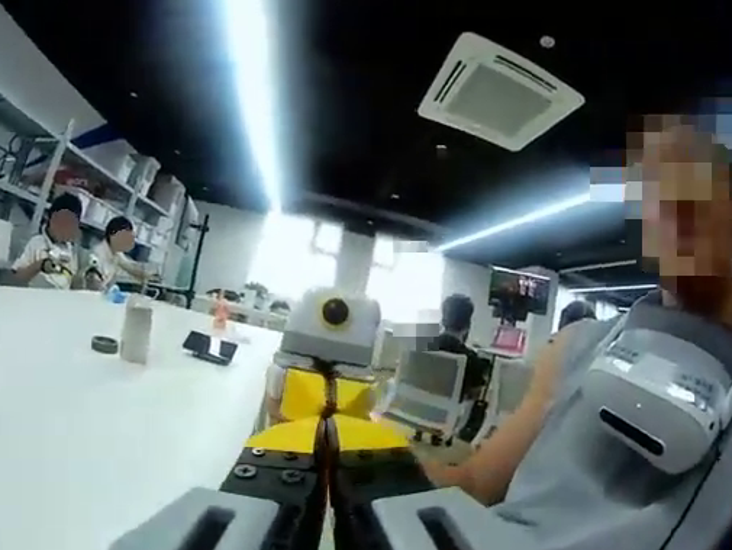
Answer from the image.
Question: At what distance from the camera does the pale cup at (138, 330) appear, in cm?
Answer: 58.0

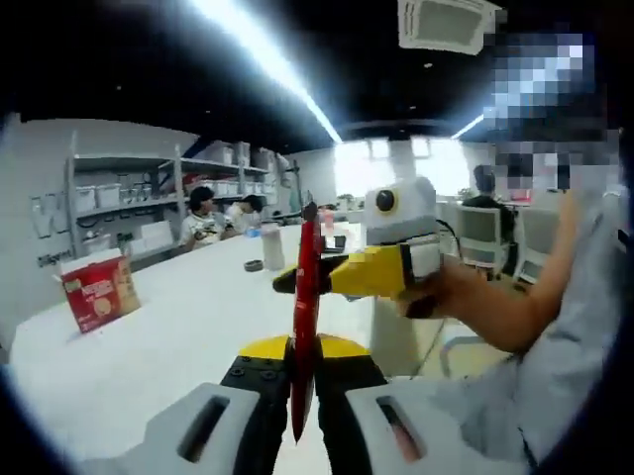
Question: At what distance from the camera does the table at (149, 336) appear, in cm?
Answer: 32.0

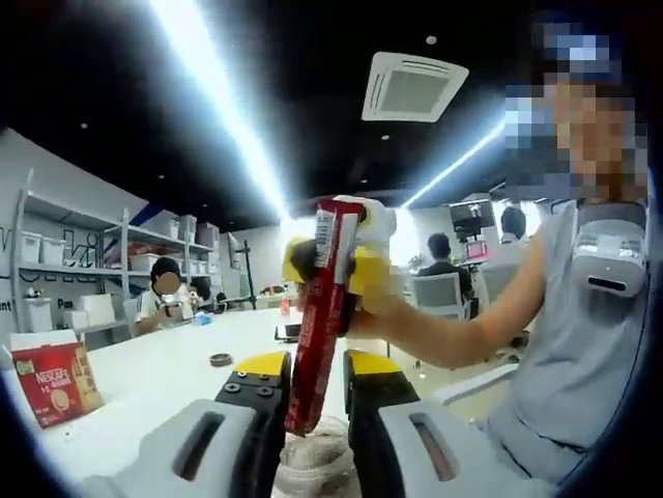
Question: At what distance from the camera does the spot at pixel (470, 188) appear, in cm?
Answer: 469.3

